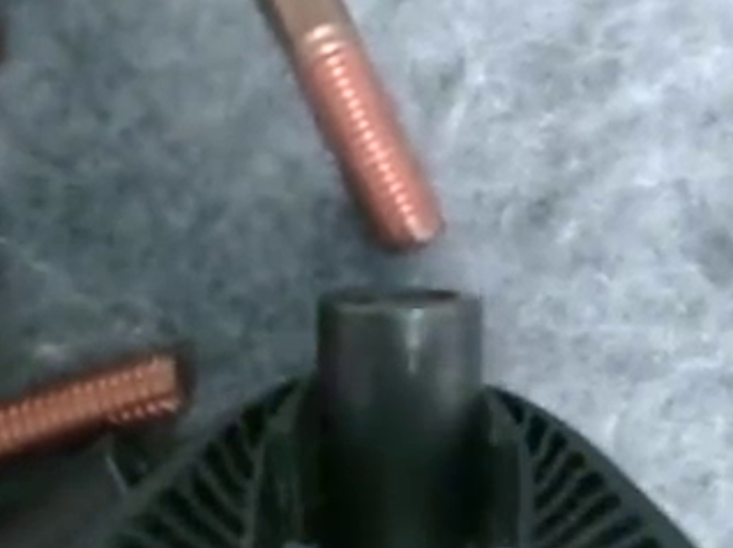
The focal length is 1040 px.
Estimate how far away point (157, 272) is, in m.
0.133
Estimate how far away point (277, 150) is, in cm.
13.7
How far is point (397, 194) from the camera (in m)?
0.132
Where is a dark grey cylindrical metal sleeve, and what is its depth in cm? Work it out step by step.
Pixel: (395, 394)
Edges: (318, 462), (481, 458)
Apparent size = sqrt((481 - 318)**2 + (462 - 458)**2) = 163 px
Actual size ~ 1.8 cm
Depth = focal length * actual size / apparent size = 1040 * 1.8 / 163 = 11.5 cm
